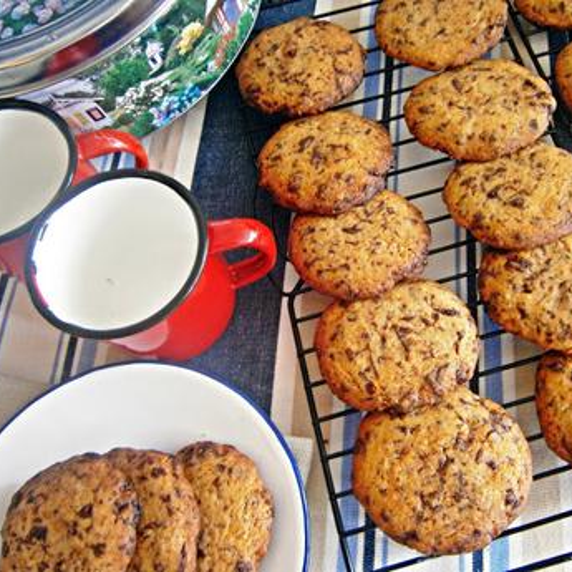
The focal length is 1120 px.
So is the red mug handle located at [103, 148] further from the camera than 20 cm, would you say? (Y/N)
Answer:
Y
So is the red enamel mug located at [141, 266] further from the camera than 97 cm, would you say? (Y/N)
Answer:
N
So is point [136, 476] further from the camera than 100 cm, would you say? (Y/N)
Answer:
N
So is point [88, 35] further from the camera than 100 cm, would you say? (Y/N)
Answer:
N
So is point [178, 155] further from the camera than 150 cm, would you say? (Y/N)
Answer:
N
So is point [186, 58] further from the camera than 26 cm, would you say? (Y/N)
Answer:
Y
